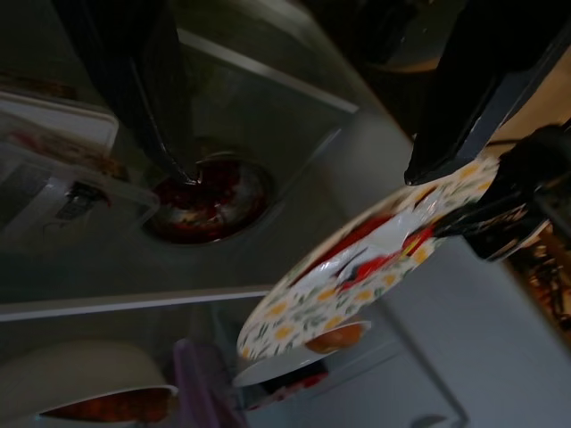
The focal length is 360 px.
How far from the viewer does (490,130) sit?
76mm

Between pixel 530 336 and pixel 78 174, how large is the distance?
448 millimetres

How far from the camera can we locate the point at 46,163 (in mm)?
292

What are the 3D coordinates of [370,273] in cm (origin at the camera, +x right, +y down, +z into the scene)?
(5.9, 3.7, 24.4)

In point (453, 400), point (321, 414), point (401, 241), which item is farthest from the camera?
point (321, 414)

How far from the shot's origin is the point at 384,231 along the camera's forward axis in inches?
7.86

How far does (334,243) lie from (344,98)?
1.300ft

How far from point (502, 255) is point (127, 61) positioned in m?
0.36

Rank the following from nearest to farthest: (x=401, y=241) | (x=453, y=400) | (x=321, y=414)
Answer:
(x=401, y=241), (x=453, y=400), (x=321, y=414)

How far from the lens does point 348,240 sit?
187mm

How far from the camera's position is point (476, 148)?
0.263 ft

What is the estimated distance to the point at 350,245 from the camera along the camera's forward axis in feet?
0.63

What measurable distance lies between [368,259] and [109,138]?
26.2 cm

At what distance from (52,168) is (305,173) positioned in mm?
369

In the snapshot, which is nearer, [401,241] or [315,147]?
[401,241]

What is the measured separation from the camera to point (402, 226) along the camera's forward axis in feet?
0.68

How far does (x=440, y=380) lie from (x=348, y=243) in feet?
1.00

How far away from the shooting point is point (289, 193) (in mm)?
604

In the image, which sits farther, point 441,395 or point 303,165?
point 303,165

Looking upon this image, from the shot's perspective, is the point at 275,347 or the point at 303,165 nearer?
the point at 275,347

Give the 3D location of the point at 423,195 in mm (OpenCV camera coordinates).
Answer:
(76, -14, 193)

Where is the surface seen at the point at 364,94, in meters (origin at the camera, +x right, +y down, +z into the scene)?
(0.117, -0.187, 0.521)

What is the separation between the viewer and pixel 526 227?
0.31 m
